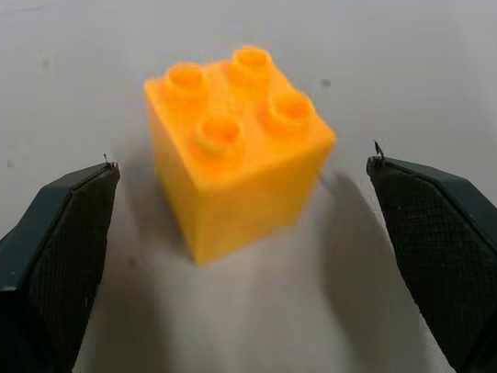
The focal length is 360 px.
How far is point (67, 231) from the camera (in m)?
0.07
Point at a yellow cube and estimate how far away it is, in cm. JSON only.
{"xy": [236, 152], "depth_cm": 7.3}
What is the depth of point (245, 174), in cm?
7.3
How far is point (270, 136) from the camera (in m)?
0.08
